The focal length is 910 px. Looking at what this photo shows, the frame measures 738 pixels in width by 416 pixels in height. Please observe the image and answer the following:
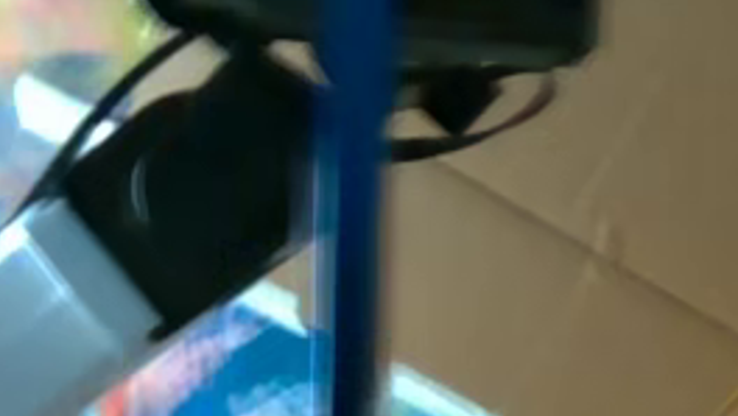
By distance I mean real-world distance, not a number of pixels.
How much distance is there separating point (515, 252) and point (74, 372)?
22.21 inches

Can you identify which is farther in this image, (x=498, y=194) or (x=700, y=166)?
(x=498, y=194)

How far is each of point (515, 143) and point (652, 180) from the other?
0.121 meters

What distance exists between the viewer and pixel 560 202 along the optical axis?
2.546 ft

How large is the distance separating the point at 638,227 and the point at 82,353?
566 millimetres

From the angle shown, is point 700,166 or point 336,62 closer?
point 336,62

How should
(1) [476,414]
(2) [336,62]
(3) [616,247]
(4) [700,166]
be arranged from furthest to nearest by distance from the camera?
1. (1) [476,414]
2. (3) [616,247]
3. (4) [700,166]
4. (2) [336,62]

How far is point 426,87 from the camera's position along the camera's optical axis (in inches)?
11.09

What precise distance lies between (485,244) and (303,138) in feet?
1.817

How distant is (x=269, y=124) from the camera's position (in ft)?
0.908

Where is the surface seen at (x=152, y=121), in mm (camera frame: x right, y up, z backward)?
(-60, 24, -282)

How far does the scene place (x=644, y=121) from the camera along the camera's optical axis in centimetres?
72.6

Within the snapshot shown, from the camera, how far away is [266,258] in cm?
28.4

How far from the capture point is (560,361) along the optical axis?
0.826 metres

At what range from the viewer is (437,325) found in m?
0.862

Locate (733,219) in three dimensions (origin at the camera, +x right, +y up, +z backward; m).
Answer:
(0.304, -0.007, -0.720)

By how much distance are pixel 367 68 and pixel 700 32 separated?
64.1 centimetres

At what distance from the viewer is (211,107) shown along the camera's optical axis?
278 mm

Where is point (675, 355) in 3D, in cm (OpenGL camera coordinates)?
(27.5, -13.3, -77.9)

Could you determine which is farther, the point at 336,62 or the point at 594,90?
the point at 594,90

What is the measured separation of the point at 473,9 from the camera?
17.9cm

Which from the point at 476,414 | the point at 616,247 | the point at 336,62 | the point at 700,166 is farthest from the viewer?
the point at 476,414

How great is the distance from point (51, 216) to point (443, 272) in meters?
0.582
